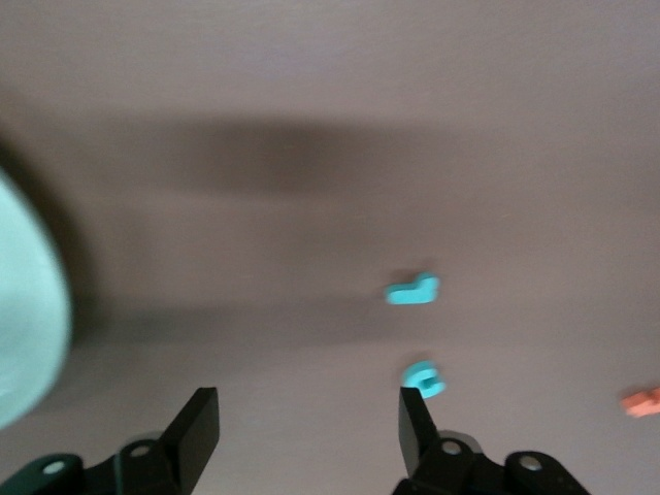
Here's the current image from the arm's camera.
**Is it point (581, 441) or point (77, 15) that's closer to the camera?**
Point (77, 15)

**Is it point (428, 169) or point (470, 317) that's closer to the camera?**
Point (428, 169)

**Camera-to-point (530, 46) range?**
Approx. 17.5 cm

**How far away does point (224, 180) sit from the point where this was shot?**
Approx. 18.7 cm

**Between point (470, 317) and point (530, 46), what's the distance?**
Approx. 14.5 cm

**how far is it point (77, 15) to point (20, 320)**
Approx. 14.4 cm

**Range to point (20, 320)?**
Approx. 19.6 cm

